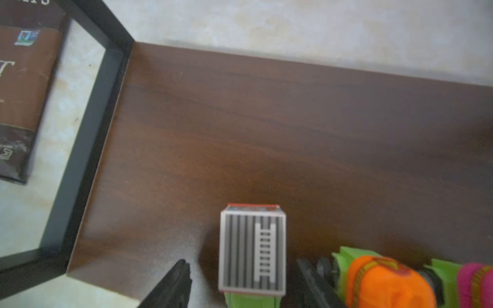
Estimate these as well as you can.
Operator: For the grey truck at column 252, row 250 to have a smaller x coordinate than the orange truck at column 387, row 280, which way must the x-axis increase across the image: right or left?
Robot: right
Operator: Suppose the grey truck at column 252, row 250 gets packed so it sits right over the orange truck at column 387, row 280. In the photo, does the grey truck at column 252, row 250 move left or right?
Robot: right
